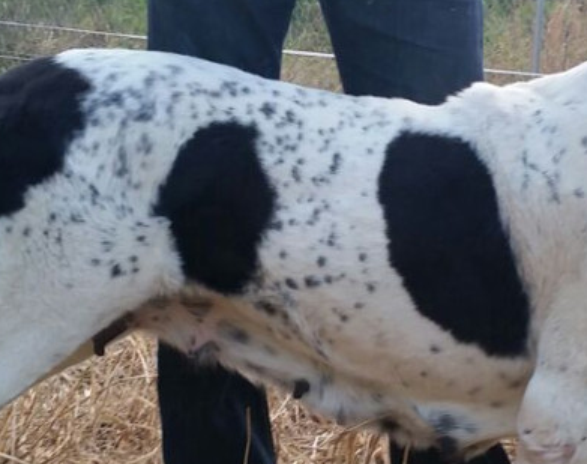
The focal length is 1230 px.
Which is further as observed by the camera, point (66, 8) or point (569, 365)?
point (66, 8)

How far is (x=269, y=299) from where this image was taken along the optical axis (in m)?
2.54

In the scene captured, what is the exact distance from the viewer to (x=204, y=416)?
287 centimetres

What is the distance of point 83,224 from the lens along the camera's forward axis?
2499 millimetres

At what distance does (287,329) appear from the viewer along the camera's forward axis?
2.59 m

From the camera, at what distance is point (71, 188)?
98.7 inches

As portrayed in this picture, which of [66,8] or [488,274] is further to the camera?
[66,8]

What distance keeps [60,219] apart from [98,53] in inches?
16.4

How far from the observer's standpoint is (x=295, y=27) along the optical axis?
8.77 m

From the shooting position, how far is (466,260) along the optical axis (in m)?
2.47

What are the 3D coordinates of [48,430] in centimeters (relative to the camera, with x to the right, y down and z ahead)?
(-73, 59, 365)

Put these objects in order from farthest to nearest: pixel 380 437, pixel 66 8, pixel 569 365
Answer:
pixel 66 8 > pixel 380 437 > pixel 569 365

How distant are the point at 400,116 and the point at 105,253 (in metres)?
0.67

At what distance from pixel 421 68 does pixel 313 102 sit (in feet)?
1.21

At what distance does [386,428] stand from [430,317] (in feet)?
1.10

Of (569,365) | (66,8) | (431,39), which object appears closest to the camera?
(569,365)

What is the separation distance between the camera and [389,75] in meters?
2.88

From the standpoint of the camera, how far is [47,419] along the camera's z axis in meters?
3.69

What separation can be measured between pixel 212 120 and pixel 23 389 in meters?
0.69

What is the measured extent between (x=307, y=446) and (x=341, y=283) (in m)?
1.33

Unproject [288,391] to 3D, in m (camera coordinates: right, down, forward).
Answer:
(-0.01, 0.35, 2.71)

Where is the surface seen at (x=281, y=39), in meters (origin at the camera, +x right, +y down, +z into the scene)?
(-0.03, -0.45, 2.95)

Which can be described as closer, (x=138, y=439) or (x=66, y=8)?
(x=138, y=439)
